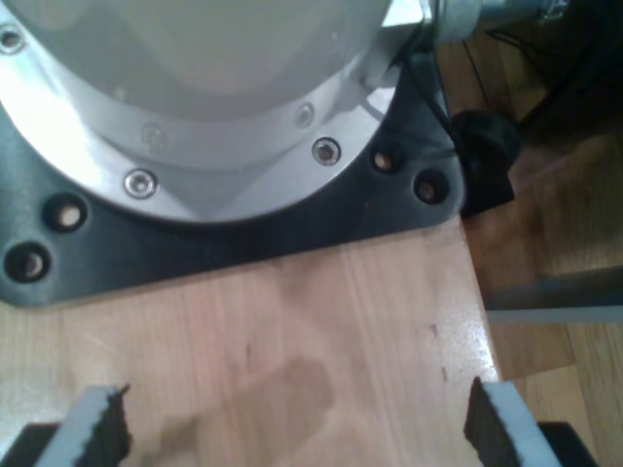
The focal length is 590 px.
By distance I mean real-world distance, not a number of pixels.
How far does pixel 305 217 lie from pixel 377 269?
0.037 meters

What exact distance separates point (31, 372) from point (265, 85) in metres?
0.125

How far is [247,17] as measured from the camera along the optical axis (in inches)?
2.79

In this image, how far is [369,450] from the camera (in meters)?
0.185

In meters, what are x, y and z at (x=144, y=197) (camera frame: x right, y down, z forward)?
(-0.045, -0.011, 0.158)

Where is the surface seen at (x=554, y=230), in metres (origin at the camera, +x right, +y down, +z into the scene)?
(0.410, -0.013, 1.015)

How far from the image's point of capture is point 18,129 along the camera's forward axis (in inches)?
6.35

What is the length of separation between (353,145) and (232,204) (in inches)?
1.64

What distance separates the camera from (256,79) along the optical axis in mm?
87

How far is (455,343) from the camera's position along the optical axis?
194 mm

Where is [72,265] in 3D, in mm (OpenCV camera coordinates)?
(-69, 8, 172)

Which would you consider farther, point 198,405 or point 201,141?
point 198,405

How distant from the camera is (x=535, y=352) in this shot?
94.3 centimetres

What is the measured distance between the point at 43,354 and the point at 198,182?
0.078 m

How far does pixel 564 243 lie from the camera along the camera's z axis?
101.5 cm

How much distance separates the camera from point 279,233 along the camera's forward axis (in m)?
0.167

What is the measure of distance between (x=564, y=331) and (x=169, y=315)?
0.903 m

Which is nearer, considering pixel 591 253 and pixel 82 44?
pixel 82 44

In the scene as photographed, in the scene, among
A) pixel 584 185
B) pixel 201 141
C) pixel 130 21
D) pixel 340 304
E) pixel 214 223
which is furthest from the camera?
pixel 584 185

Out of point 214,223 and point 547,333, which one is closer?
point 214,223

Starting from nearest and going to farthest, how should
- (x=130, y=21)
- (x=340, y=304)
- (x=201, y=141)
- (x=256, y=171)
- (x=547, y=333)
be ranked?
(x=130, y=21) → (x=201, y=141) → (x=256, y=171) → (x=340, y=304) → (x=547, y=333)

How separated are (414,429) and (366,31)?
5.45 inches

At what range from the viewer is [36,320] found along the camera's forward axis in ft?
0.566
